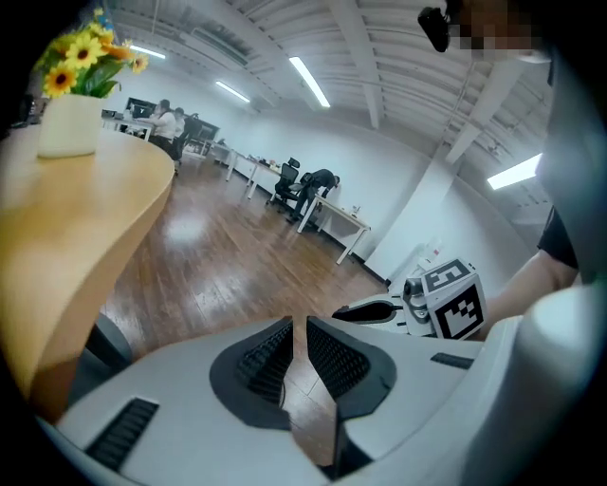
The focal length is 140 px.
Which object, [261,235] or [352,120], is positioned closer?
[261,235]

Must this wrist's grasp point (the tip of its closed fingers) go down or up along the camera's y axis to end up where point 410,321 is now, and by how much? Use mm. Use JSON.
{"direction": "down", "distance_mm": 36}

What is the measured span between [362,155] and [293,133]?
7.150 ft

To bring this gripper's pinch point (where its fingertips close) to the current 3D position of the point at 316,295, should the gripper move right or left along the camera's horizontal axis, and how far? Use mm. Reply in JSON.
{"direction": "right", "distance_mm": 104}

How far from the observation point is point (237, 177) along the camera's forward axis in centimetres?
438.2

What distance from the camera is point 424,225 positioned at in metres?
2.30

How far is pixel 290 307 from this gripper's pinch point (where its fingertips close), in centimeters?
101.2

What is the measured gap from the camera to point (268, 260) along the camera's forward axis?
139.5cm

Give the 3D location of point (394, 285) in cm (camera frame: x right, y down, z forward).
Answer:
(172.9, 81.4, 246.5)

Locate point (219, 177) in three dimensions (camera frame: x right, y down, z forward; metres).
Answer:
(-2.191, -1.687, 3.243)

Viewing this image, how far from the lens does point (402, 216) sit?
8.166 ft

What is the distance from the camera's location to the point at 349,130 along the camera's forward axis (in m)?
2.84

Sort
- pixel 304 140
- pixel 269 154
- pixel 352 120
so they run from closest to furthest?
pixel 352 120 → pixel 304 140 → pixel 269 154

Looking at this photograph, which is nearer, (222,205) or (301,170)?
(222,205)

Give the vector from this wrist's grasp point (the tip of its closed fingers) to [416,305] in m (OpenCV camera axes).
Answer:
(0.127, 0.021, 0.030)

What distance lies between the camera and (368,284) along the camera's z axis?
219.3 centimetres

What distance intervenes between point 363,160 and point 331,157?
2.588 feet

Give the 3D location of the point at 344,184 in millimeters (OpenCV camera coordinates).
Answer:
(917, -1327, 3078)

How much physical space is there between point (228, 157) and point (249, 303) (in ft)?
20.70

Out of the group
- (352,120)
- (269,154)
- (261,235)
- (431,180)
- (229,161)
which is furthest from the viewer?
(229,161)

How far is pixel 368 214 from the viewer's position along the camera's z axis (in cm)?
290.7

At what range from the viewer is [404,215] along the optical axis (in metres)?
2.47

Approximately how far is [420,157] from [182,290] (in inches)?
157.27

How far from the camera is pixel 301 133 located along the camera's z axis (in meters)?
3.48

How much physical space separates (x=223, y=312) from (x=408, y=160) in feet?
12.17

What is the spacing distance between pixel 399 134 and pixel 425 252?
2.51 metres

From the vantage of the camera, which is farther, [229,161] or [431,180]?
[229,161]
